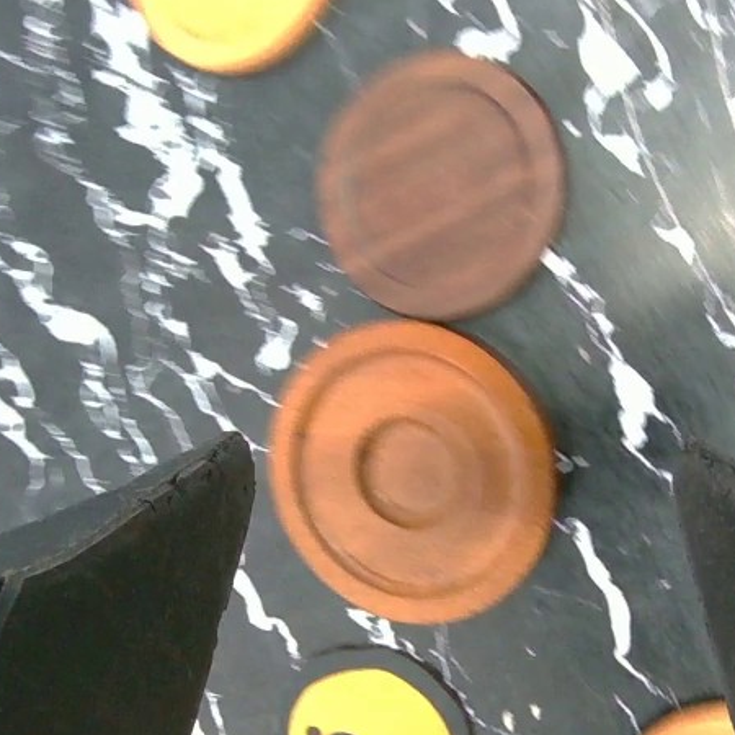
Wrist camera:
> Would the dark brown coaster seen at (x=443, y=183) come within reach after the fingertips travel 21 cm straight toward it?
Yes
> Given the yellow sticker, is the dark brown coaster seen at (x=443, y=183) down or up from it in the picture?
Up
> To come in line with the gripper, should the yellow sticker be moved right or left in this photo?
Right
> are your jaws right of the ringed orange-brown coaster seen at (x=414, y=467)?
Yes
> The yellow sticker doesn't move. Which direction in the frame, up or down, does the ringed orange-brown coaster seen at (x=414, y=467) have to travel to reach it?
Down
